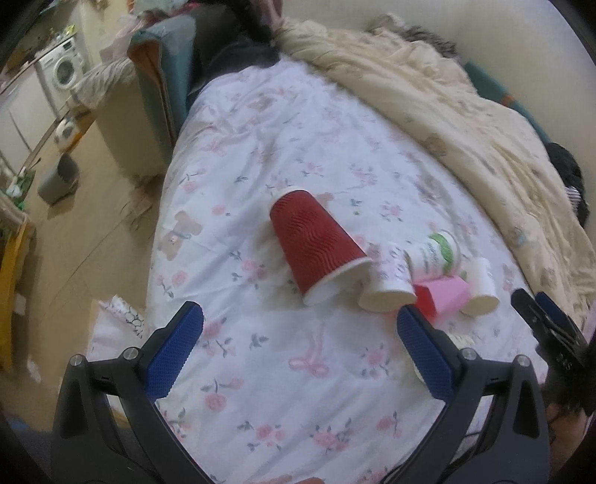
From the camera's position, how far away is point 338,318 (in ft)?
0.869

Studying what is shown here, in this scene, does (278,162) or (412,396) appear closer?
(412,396)

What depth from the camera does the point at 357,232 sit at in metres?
0.329

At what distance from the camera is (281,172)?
34.7 cm

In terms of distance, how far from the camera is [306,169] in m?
0.364

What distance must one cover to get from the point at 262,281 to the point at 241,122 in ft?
0.982

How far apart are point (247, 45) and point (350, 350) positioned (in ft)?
3.144

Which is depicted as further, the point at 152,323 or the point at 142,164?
the point at 142,164

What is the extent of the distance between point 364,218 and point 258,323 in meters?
0.219

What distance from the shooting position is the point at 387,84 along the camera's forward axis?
455 mm

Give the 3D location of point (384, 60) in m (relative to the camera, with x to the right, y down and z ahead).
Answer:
(0.275, -0.579, 0.536)

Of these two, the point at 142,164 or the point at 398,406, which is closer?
the point at 398,406

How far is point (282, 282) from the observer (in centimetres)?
27.5

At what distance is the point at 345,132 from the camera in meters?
0.432

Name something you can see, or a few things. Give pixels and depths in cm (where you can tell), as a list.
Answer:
- grey bin (60, 178)
- washing machine (65, 69)
- ribbed red cup (315, 241): 23.0 cm
- floral bed sheet (298, 172): 35.7 cm

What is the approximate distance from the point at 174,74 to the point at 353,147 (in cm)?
37.0

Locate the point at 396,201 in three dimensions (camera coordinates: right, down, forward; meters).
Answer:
(0.173, -0.066, 0.378)

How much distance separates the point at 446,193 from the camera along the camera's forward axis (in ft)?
1.302
